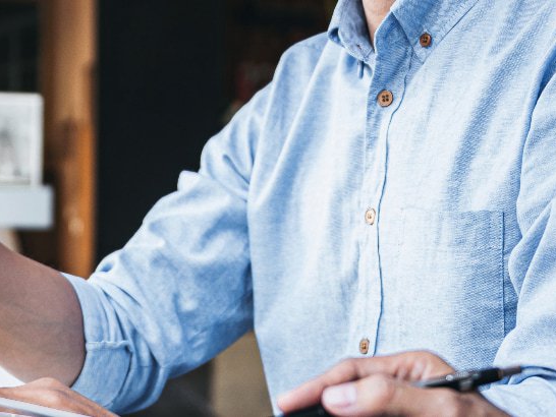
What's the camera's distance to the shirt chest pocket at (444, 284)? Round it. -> approx. 5 ft
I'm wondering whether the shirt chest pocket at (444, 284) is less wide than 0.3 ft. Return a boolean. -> false
